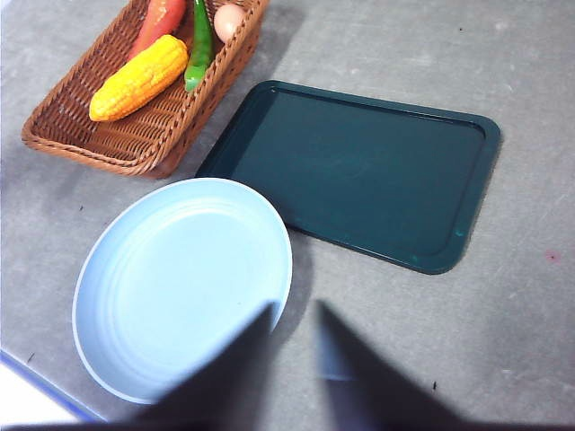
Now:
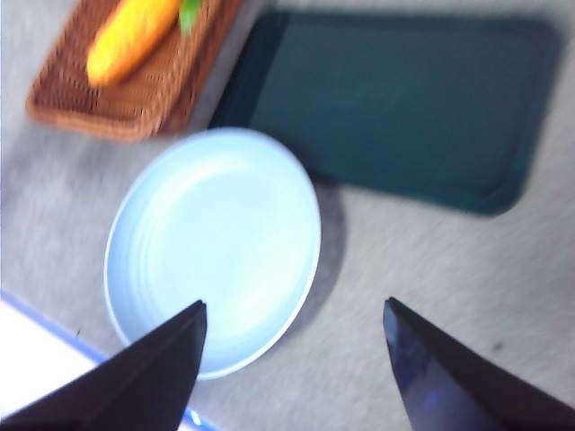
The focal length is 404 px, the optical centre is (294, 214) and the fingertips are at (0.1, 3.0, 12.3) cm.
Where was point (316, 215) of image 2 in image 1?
[289, 258]
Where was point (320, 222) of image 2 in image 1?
[291, 265]
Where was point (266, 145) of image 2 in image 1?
[249, 195]
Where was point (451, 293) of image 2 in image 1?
[398, 337]
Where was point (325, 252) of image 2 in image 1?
[292, 294]
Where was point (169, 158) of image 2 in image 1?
[155, 198]
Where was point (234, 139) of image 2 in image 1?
[220, 186]
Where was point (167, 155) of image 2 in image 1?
[154, 195]
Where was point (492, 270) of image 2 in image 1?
[434, 319]
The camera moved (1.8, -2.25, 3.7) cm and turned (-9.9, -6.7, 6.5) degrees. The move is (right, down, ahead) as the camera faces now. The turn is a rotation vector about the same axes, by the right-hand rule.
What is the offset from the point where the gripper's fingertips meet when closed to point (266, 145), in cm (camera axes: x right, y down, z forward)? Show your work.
In image 1: (249, 195)
Lens distortion: small
With the camera's turn undone = (249, 195) rotated by (9.9, 6.7, -6.5) degrees = (290, 127)
Shift in x = 290 - 266 = 24 px
Pixels from centre = 290 - 294 = -4 px
Depth = (focal length * move right - pixels from centre * move ahead) / shift = (404 * 1.8 - (-4) * 3.7) / 24 = (727.2 - (-14.8)) / 24 = 742 / 24 = 30.9 cm
Right of the camera = (x - centre x) * depth / focal length = (266 - 294) * 30.9 / 404 = -2.1 cm
Down from the camera = (y - centre y) * depth / focal length = (145 - 214) * 30.9 / 404 = -5.3 cm
From the fingertips = (right, down, depth) - fingertips = (-2.1, -5.3, 30.9) - (0.1, 3.0, 12.3) = (-2.2, -8.3, 18.6) cm
Would closing now pinch that exact spot? no
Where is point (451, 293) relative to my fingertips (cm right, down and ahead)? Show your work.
In image 1: (398, 337)
Lens distortion: small
With the camera's turn undone = (398, 337) rotated by (9.9, 6.7, -6.5) degrees = (455, 252)
Shift in y = 252 - 293 = -41 px
Pixels from centre = 252 - 214 = 38 px
Depth = (focal length * move down - pixels from centre * move ahead) / shift = (404 * (-2.25) - 38 * 3.7) / (-41) = (-909 - 140.6) / (-41) = -1049.6 / (-41) = 25.6 cm
Right of the camera = (x - centre x) * depth / focal length = (451 - 294) * 25.6 / 404 = 9.9 cm
Down from the camera = (y - centre y) * depth / focal length = (293 - 214) * 25.6 / 404 = 5.0 cm
From the fingertips = (right, down, depth) - fingertips = (9.9, 5.0, 25.6) - (0.1, 3.0, 12.3) = (9.8, 2.0, 13.3) cm
Would closing now pinch that exact spot? no
